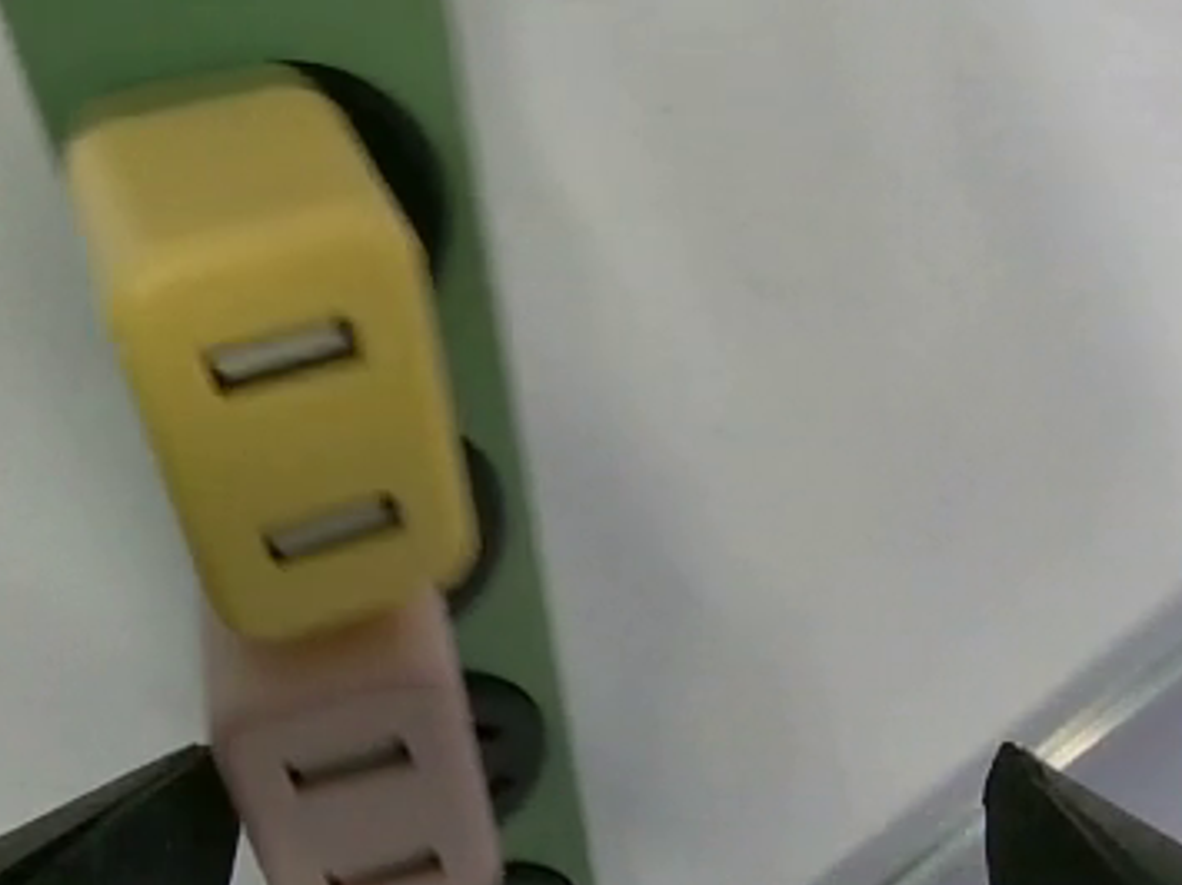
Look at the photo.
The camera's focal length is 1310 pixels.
[request] Is it true that the yellow plug is anywhere but the left half of the image?
[reply] no
[request] Seen through the back of a slide of this image, which side holds the yellow plug, left or right?
[reply] right
